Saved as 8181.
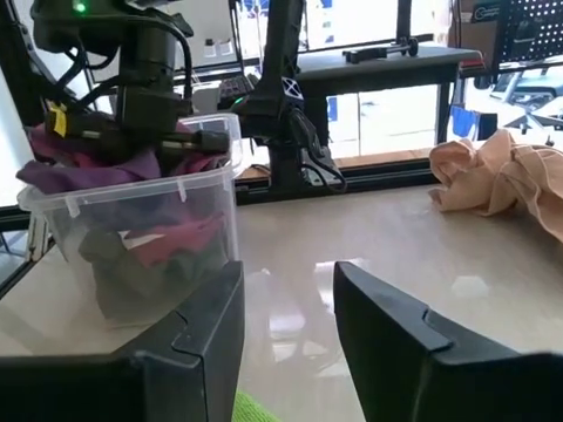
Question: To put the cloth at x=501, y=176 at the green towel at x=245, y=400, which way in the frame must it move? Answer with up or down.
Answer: down

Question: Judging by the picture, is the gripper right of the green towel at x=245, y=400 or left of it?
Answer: right

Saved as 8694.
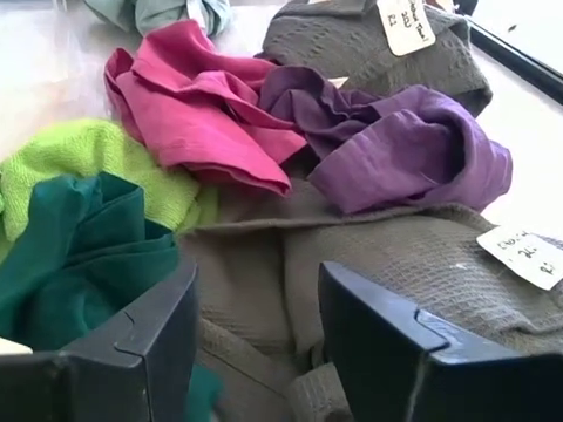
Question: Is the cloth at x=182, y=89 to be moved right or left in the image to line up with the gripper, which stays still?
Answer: right

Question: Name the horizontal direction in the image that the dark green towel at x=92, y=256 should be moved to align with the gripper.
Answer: right

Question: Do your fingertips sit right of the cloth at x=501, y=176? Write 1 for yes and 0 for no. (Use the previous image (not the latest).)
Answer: 0

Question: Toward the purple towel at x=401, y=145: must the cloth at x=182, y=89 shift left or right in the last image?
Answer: right

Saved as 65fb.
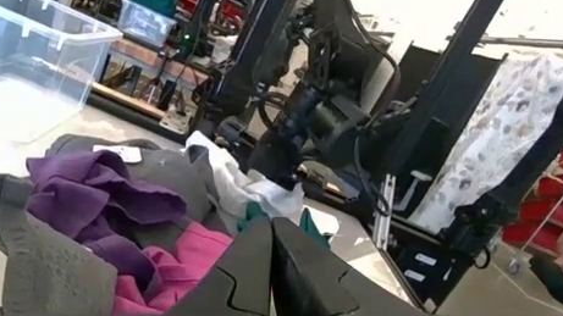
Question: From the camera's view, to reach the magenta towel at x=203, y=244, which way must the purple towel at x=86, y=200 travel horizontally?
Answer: right

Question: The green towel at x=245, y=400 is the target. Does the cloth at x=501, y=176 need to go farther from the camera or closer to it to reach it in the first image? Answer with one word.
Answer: closer

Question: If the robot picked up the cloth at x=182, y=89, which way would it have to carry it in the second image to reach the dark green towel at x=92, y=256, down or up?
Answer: down

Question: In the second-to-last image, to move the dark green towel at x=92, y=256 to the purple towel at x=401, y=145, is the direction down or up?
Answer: up

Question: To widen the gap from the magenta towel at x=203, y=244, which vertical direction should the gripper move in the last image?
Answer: up

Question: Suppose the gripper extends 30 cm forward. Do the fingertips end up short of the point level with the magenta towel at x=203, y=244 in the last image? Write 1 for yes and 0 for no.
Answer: 0

